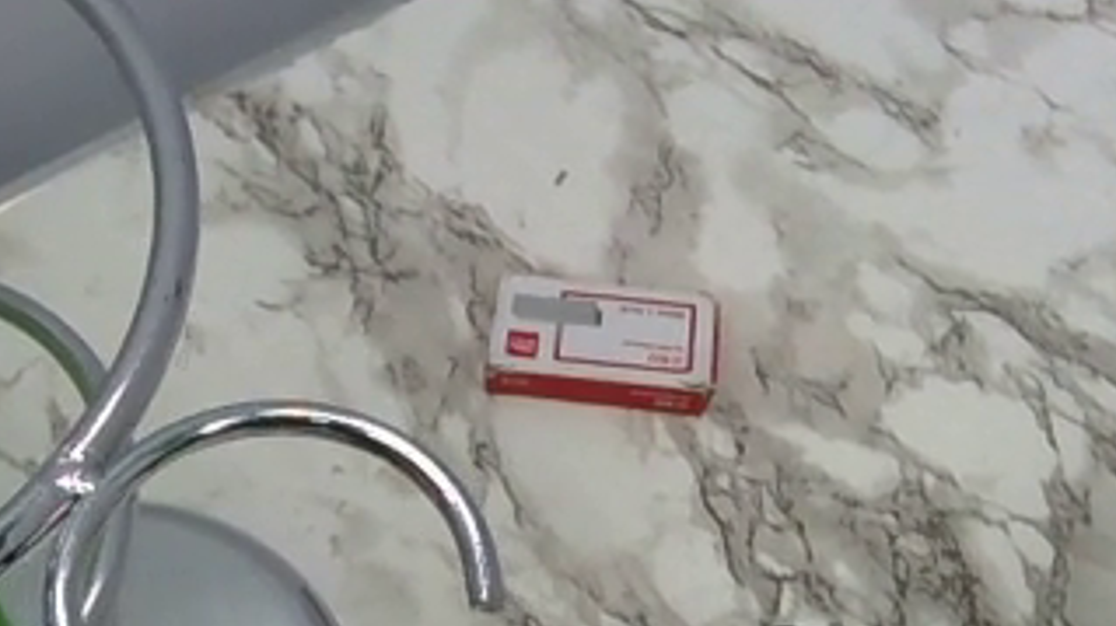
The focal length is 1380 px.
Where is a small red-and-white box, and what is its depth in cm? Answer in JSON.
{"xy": [634, 347], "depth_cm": 42.7}
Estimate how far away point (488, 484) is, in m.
0.421
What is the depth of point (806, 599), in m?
0.402
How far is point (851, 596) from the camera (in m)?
0.403
